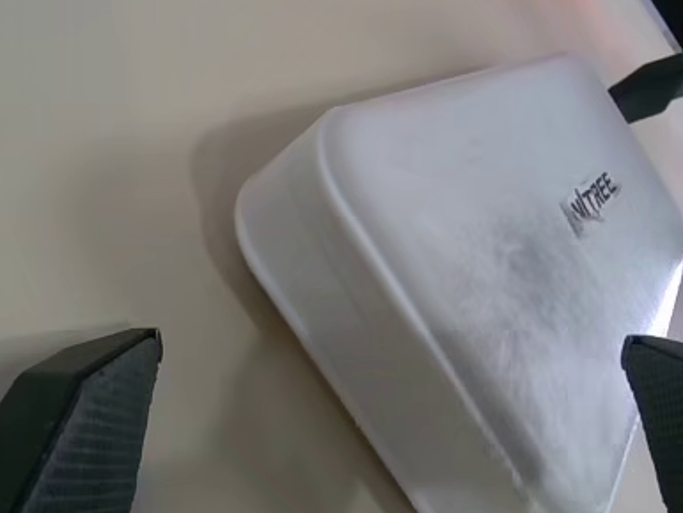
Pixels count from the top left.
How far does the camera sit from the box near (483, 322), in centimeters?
11.2 cm

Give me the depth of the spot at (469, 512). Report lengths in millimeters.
111 mm

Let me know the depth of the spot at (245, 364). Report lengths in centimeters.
11.7 cm

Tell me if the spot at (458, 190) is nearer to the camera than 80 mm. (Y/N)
N

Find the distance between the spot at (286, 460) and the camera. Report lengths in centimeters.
11.3 cm

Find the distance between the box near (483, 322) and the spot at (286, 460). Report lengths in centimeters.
3.9 cm

